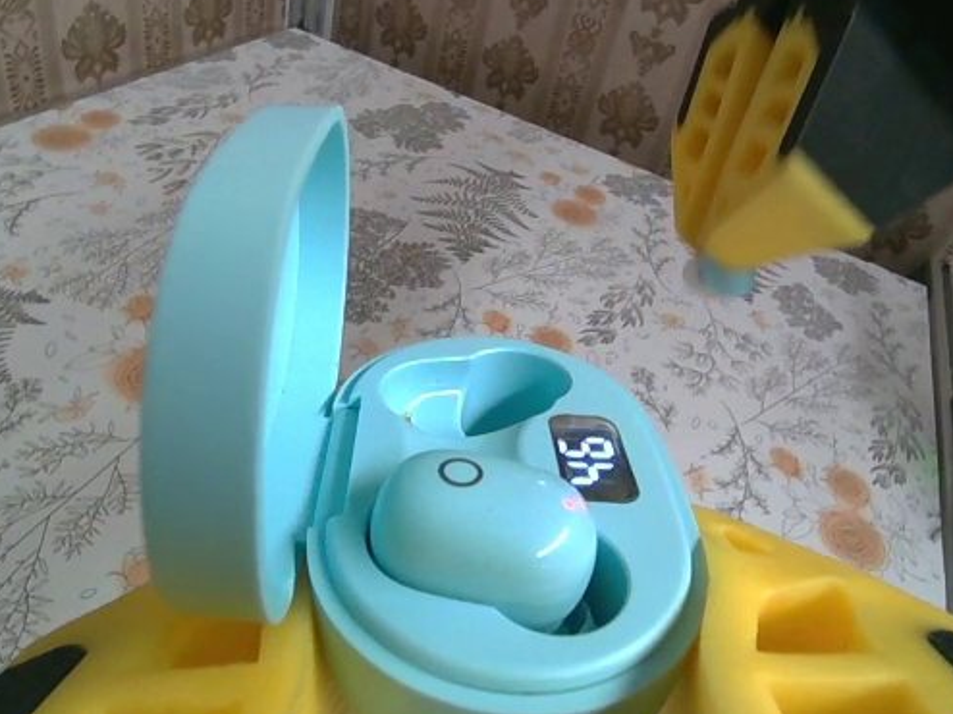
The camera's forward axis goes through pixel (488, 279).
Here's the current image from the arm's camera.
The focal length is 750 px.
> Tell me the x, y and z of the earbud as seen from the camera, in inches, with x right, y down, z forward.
(0.0, 0.9, 2.6)
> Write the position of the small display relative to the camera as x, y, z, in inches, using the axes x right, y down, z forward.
(0.5, 0.8, 3.3)
